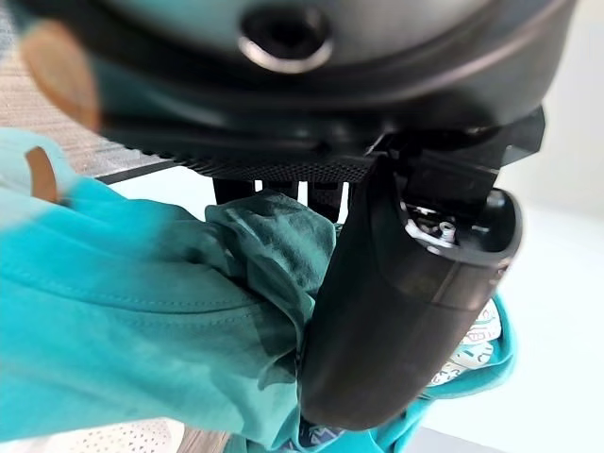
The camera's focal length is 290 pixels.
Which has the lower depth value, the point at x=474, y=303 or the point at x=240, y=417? point at x=474, y=303
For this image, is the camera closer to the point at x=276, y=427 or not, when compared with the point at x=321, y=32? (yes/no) no
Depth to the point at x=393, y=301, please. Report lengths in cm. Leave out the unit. 6.3
